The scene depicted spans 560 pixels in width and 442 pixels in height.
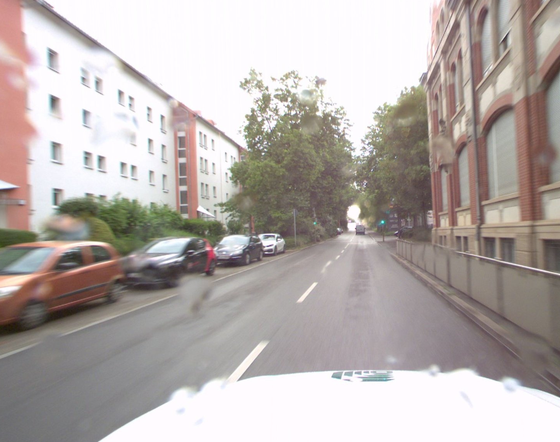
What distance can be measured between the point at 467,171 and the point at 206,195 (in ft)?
106

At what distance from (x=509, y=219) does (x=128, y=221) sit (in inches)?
801

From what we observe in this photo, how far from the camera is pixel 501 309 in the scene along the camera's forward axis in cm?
520

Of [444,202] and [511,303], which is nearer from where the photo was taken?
[511,303]

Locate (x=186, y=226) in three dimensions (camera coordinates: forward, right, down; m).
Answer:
(32.52, -7.13, 0.47)

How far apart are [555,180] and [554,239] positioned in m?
1.43

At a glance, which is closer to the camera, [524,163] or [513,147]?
[524,163]

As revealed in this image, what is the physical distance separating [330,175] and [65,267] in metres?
43.4

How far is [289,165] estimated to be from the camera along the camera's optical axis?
103 feet

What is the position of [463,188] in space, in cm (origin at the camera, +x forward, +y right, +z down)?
(1565, 831, -146)

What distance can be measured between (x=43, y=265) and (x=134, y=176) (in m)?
24.2

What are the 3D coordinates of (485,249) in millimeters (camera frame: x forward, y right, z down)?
(12280, 7420, 995)

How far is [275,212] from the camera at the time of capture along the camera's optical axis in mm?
31593

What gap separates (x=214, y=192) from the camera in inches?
1789

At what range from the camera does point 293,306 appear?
759 centimetres

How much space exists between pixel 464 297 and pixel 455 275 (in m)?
1.04

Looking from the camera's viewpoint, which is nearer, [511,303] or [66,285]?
[511,303]

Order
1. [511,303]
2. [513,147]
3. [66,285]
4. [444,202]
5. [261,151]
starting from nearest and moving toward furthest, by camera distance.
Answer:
[511,303]
[66,285]
[513,147]
[444,202]
[261,151]

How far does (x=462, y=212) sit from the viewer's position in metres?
15.4

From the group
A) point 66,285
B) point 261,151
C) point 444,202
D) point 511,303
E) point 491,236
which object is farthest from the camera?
point 261,151

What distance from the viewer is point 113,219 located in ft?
72.5

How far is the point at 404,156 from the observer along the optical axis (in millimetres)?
25859

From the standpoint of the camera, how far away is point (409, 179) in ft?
83.1
